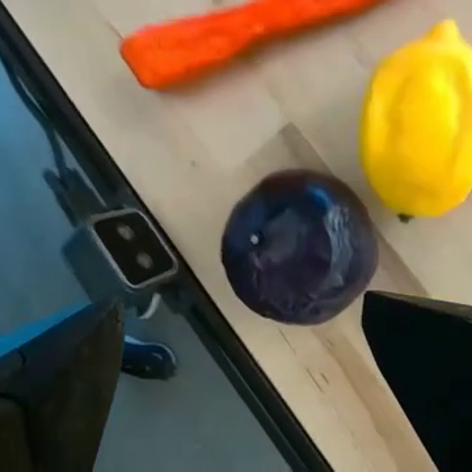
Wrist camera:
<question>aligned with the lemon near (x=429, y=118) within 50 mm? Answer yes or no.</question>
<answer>No.</answer>
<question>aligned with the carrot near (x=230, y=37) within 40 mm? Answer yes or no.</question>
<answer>No.</answer>
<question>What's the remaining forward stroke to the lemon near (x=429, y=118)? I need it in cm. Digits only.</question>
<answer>5.7</answer>
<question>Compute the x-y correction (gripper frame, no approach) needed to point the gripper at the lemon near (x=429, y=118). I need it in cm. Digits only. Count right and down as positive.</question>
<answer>(6.7, -4.2)</answer>
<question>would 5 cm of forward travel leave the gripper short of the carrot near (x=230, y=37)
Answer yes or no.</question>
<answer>Yes.</answer>
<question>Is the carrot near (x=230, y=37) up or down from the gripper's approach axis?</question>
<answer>up</answer>
